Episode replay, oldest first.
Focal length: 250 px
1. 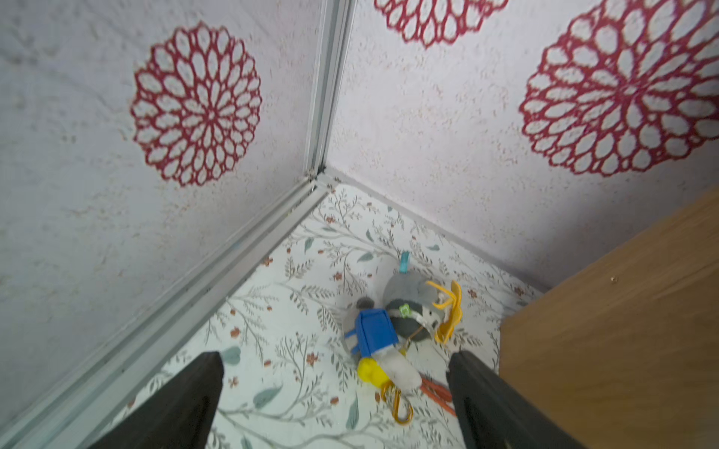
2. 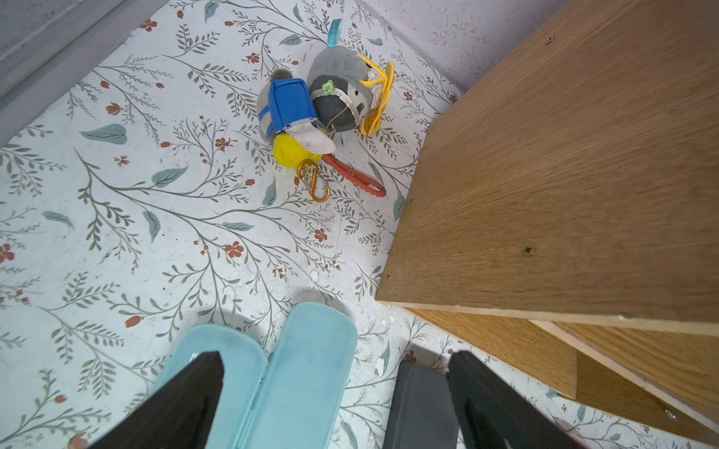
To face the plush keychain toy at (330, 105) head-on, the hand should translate 1 centimeter left and 7 centimeters up.
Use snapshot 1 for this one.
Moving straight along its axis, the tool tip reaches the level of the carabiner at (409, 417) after 9 centimeters.
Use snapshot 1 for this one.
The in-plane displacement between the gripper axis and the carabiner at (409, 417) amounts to 7 centimeters right and 21 centimeters down.
